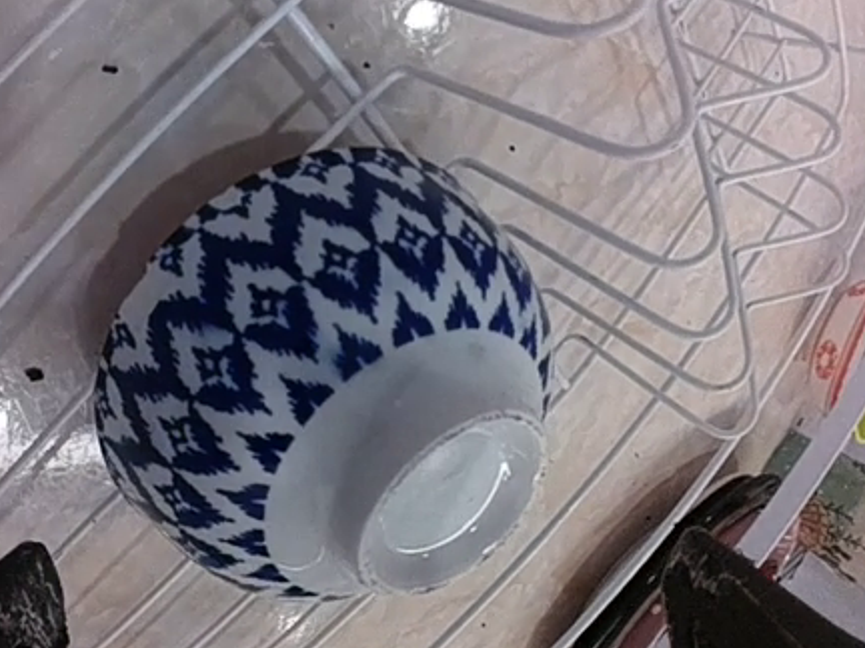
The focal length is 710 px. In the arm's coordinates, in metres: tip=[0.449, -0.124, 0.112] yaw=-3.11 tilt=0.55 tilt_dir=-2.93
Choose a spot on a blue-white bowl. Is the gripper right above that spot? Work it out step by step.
Blue-white bowl: at (321, 377)
Where the gripper would land: (261, 463)
Offset right in the image ~ 0.013 m
Offset up in the image ~ 0.015 m
Image right, in the arm's axes = (cos(yaw), sin(yaw)) = (cos(-3.11), sin(-3.11)) = (-1.000, -0.032)
Image up, in the arm's axes = (-sin(yaw), cos(yaw)) = (0.032, -1.000)
Move = offset right * image right + offset up * image up = 0.013 * (-1.000, -0.032) + 0.015 * (0.032, -1.000) = (-0.013, -0.015) m
Target = tip + move = (0.449, -0.124) + (-0.013, -0.015) = (0.436, -0.139) m
Length of the move = sqrt((-0.013)**2 + (-0.015)**2) = 0.01985 m
Lined up (within 0.02 m)? 0.01985 < 0.02, so yes
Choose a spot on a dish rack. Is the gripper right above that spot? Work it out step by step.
Dish rack: at (739, 67)
Where the gripper would land: (261, 463)
Offset right in the image ~ 0.263 m
Offset up in the image ~ 0.048 m
Image right, in the arm's axes = (cos(yaw), sin(yaw)) = (cos(-3.11), sin(-3.11)) = (-1.000, -0.032)
Image up, in the arm's axes = (-sin(yaw), cos(yaw)) = (0.032, -1.000)
Move = offset right * image right + offset up * image up = 0.263 * (-1.000, -0.032) + 0.048 * (0.032, -1.000) = (-0.261, -0.056) m
Target = tip + move = (0.449, -0.124) + (-0.261, -0.056) = (0.188, -0.180) m
Length of the move = sqrt((-0.261)**2 + (-0.056)**2) = 0.267 m
Lined up (within 0.02 m)? 0.267 >= 0.02, so no
